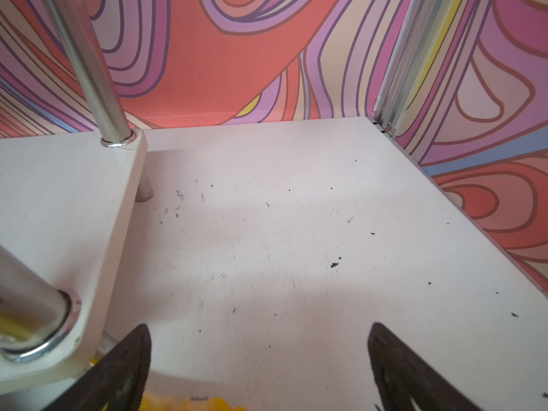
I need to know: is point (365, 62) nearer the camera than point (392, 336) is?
nope
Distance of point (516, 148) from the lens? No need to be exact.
0.27 m
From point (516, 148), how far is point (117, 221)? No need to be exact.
0.39 m
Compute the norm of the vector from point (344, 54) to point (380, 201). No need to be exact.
0.25 m
